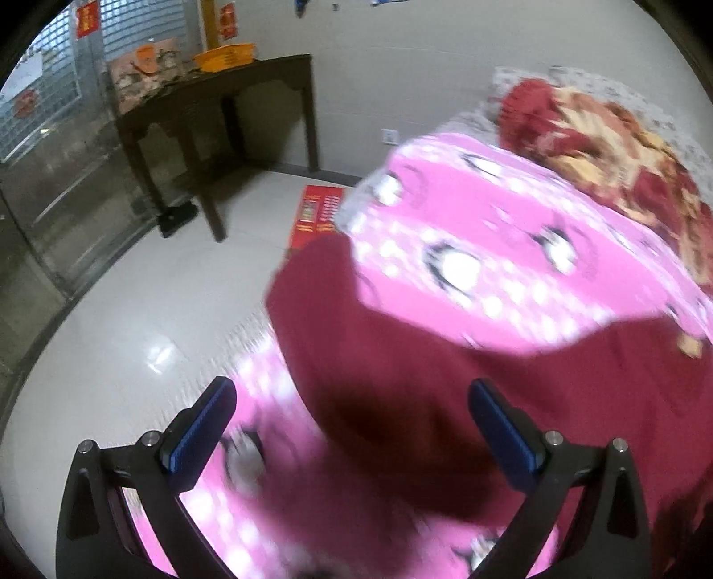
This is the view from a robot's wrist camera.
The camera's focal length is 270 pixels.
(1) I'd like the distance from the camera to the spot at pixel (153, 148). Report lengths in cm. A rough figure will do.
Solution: Around 119cm.
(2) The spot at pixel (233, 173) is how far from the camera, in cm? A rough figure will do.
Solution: Around 181cm.
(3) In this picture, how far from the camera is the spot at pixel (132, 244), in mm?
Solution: Around 1372mm.
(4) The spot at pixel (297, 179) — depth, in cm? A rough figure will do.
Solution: Around 165cm.
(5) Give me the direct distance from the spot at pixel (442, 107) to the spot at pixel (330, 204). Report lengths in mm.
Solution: Around 703mm.
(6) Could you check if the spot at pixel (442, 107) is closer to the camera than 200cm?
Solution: Yep.
